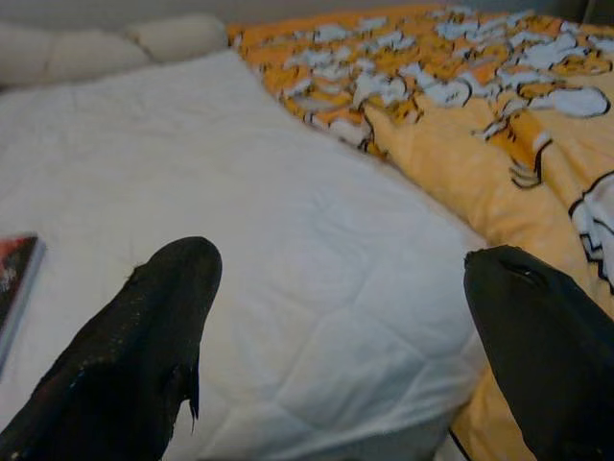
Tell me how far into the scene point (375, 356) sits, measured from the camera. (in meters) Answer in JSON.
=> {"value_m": 0.38}
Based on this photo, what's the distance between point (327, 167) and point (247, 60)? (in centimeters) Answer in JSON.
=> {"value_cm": 64}
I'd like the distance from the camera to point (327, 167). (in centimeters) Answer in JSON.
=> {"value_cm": 60}
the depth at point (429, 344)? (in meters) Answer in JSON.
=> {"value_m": 0.40}
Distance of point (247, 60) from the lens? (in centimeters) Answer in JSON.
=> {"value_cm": 107}
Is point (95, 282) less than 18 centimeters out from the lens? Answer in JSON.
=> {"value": false}
